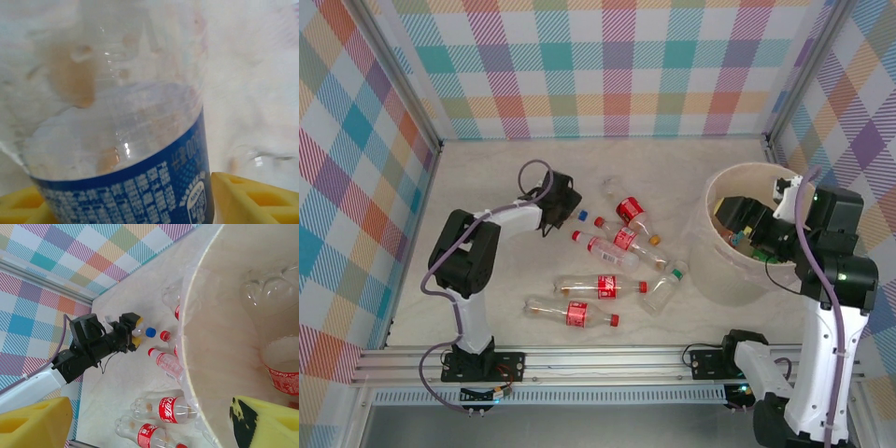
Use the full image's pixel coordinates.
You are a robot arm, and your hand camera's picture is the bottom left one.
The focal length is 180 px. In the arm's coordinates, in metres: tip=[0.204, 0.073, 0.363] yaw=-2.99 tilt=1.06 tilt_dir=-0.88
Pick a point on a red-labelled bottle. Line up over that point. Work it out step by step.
Red-labelled bottle: pixel (280, 373)
Going straight down, the gripper lands at: (216, 407)
Error right in the picture ≈ 0.033 m
Error up in the picture ≈ 0.039 m
Picture right, in the arm's axes = (cos(yaw), sin(yaw)) = (cos(-2.99), sin(-2.99)) = (-0.989, -0.151)
Picture up, in the arm's axes = (-sin(yaw), cos(yaw)) = (0.151, -0.989)
Move = error right × picture right + error up × picture up = 0.033 × (-0.989, -0.151) + 0.039 × (0.151, -0.989) = (-0.027, -0.044) m
Goal = tip + move = (0.204, 0.073) + (-0.027, -0.044) = (0.177, 0.029) m
Length of the move = √((-0.027)² + (-0.044)²) = 0.052 m
Lined up before moving (within 0.02 m)? 0.052 ≥ 0.02, so no
